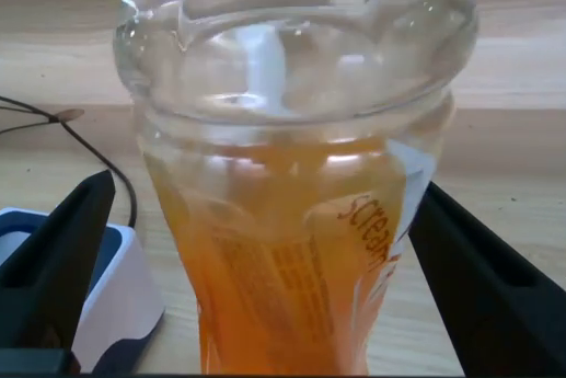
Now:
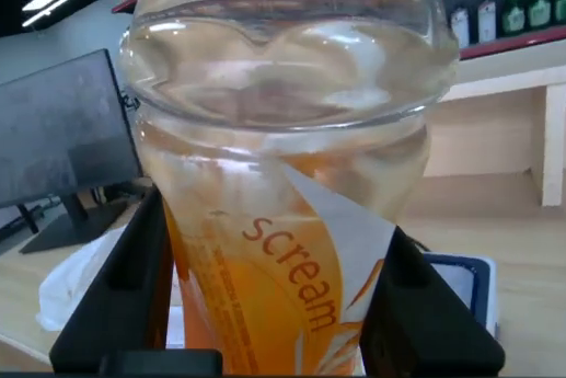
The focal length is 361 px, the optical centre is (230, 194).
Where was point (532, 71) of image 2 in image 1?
out of view
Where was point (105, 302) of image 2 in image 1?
on the gripper
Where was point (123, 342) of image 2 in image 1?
on the gripper
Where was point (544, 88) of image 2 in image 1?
out of view
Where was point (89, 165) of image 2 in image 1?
out of view
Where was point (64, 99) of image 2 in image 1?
out of view
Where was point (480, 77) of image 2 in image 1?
out of view
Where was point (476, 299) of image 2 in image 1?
hidden
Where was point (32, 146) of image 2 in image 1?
out of view
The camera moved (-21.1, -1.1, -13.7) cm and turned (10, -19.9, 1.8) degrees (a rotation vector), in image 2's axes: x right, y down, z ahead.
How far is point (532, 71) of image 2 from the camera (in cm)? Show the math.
Match in image 1: out of view, so can't triangulate
Depth by eye ≈ 40.5 cm
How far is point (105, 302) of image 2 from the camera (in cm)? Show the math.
Match in image 1: it moves with the camera, so can't triangulate
Depth by eye ≈ 7.6 cm
